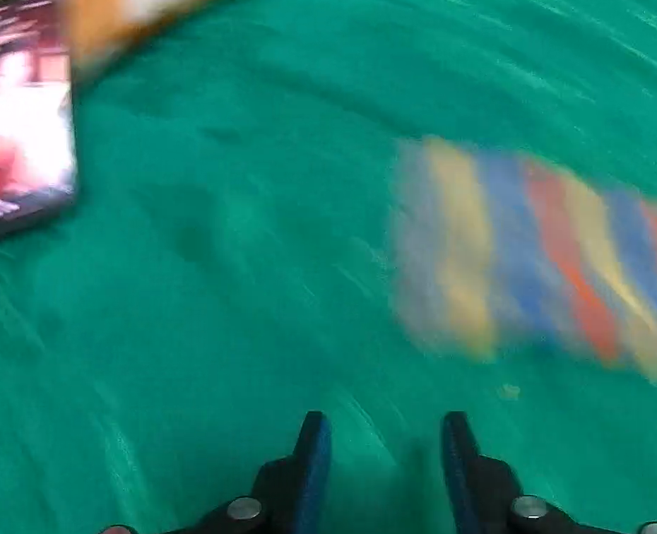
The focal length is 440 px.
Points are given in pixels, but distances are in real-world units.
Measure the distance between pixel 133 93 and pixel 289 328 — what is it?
0.183 metres

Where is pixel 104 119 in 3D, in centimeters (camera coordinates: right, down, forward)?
(-13.5, -9.0, 22.7)

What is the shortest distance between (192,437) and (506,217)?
0.554ft

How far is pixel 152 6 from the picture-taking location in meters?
0.241

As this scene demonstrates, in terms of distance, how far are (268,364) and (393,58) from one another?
205 mm

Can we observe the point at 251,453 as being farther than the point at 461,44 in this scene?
No

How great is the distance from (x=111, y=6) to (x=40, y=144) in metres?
0.111

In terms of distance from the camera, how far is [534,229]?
0.628 feet

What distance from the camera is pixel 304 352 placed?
0.166 metres

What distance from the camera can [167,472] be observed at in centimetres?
14.2

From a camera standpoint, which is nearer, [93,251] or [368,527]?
[368,527]

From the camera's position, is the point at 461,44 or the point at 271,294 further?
the point at 461,44

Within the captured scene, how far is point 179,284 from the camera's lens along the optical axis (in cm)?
17.9

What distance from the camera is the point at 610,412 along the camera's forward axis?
0.510 ft

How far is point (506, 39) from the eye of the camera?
283mm

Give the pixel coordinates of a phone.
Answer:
(14, 127)

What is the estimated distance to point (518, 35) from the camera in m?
0.289

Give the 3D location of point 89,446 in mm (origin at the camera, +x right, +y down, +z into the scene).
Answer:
(-97, 67, 144)
